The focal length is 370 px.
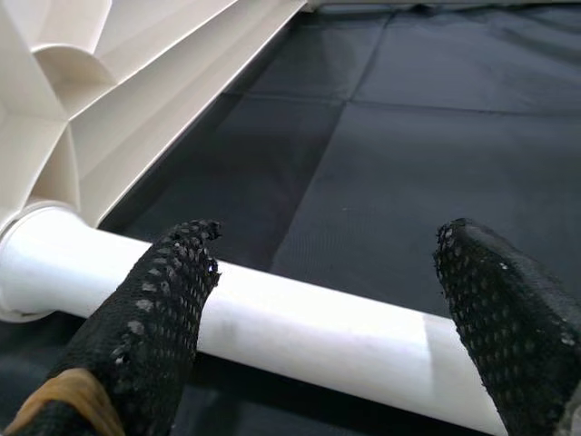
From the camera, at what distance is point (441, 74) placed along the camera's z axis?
32.8 centimetres

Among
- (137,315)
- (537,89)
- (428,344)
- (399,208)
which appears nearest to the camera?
(137,315)

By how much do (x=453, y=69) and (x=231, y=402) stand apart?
0.330 m

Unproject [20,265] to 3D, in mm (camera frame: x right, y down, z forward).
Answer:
(-110, 21, 149)

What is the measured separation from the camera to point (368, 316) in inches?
5.23

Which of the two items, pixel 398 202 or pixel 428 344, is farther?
pixel 398 202

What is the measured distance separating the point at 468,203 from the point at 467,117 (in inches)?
3.84

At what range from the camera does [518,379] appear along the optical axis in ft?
0.211

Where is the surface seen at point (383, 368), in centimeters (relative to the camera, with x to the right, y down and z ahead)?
(3.2, 5.3, 12.5)

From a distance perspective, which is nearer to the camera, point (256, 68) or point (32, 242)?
point (32, 242)

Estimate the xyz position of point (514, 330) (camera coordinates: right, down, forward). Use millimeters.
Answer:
(41, 21, 66)

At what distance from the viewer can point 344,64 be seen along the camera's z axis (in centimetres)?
36.4

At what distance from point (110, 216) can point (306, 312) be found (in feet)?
0.506

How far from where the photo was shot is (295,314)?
0.444ft

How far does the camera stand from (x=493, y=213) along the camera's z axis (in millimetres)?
205

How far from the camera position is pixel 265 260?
0.642ft

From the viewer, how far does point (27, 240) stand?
15.0 cm

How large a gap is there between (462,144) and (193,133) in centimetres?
20.1

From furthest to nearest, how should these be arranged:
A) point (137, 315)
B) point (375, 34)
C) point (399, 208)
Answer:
point (375, 34) > point (399, 208) > point (137, 315)

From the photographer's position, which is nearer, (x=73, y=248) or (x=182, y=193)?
(x=73, y=248)

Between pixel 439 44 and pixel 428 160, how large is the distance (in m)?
0.203

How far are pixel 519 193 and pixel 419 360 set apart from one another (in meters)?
0.143

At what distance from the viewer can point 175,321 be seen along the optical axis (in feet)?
0.234
